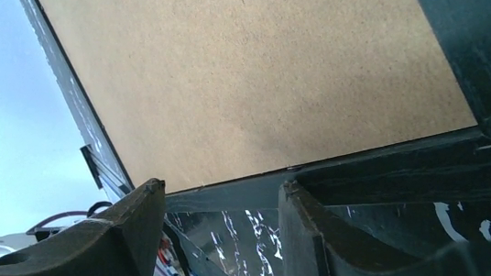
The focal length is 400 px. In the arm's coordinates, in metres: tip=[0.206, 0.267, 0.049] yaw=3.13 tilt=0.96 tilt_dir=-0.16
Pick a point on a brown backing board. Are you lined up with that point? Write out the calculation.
Brown backing board: pixel (240, 24)
Where the gripper would land if lowered vertically: (276, 156)
Offset right in the picture ≈ -0.024 m
Offset up in the picture ≈ 0.049 m
Picture right, in the arm's axes = (cos(yaw), sin(yaw)) = (cos(3.13), sin(3.13)) = (-1.000, 0.012)
Picture up, in the arm's axes = (-sin(yaw), cos(yaw)) = (-0.012, -1.000)
Move = offset right × picture right + offset up × picture up = -0.024 × (-1.000, 0.012) + 0.049 × (-0.012, -1.000) = (0.023, -0.049) m
New position = tip + move = (0.206, 0.267) + (0.023, -0.049) = (0.229, 0.218) m
Length of the move = √(0.023² + (-0.049)²) = 0.054 m
Lined up (within 0.02 m)? 0.054 ≥ 0.02, so no
